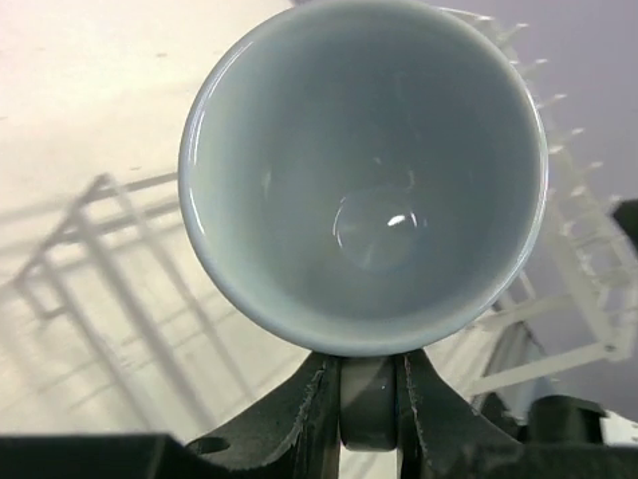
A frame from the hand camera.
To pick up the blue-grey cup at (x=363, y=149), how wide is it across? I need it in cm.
Around 8.3 cm
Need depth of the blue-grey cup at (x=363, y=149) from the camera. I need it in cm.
Around 15.3 cm
